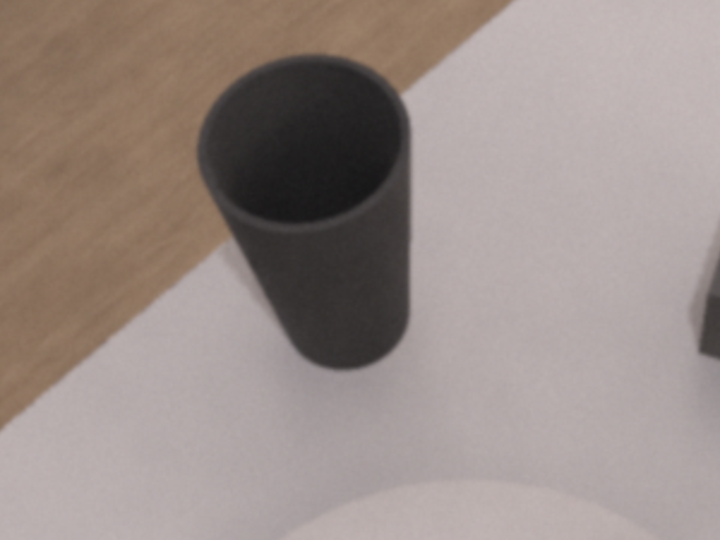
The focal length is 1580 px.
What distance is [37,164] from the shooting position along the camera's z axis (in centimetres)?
166.1

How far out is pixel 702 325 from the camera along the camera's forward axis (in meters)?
0.571

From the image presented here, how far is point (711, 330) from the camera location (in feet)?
1.795

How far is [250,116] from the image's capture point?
51.8cm

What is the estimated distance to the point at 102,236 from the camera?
160.6cm
